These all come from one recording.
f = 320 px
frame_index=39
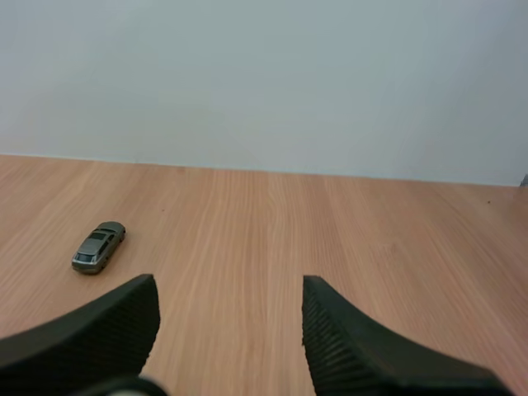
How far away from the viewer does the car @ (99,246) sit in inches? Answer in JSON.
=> {"estimate_in": 11.8}
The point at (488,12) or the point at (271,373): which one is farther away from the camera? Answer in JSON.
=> {"estimate": "point at (488,12)"}
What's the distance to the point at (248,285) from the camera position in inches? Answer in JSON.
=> {"estimate_in": 11.8}
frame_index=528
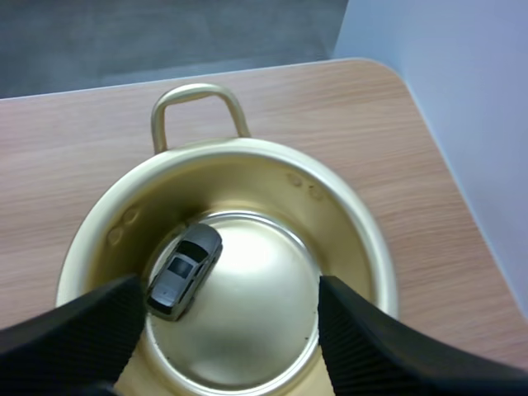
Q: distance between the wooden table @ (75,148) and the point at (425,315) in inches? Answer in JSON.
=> {"estimate_in": 11.7}
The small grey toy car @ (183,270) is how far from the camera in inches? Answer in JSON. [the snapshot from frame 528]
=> {"estimate_in": 8.3}
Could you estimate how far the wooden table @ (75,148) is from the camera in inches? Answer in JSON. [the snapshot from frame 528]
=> {"estimate_in": 10.1}
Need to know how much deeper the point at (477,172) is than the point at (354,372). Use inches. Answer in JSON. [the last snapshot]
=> {"estimate_in": 6.6}
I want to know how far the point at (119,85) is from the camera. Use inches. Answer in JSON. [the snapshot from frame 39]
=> {"estimate_in": 16.8}
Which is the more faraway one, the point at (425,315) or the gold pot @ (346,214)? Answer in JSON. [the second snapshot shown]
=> {"estimate": "point at (425,315)"}
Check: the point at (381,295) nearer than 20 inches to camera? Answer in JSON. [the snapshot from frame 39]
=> {"estimate": true}
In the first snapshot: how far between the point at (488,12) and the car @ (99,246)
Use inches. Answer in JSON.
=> {"estimate_in": 20.1}
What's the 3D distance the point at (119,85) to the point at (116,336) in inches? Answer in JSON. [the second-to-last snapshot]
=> {"estimate_in": 16.5}
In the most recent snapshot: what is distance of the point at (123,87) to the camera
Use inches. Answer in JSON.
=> {"estimate_in": 11.1}
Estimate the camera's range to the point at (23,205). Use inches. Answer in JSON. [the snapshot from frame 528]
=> {"estimate_in": 9.2}
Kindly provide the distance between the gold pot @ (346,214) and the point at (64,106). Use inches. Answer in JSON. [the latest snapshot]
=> {"estimate_in": 9.9}
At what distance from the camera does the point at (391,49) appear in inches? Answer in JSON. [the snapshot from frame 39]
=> {"estimate_in": 15.9}
